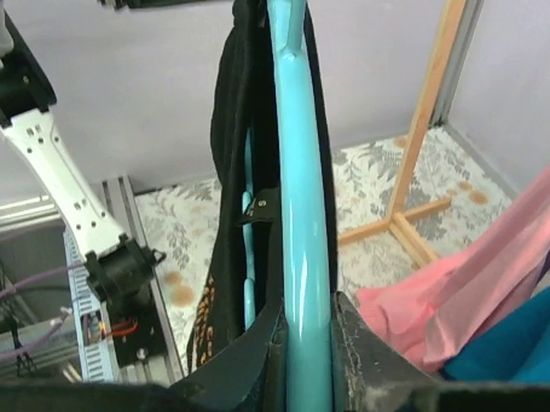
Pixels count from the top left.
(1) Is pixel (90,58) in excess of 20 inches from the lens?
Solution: Yes.
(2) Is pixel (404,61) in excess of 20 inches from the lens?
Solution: Yes.
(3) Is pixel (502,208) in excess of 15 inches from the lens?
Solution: Yes.
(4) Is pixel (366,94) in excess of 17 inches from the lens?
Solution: Yes.
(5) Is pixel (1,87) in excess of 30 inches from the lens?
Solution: No.
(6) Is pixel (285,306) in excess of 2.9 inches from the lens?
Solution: Yes.
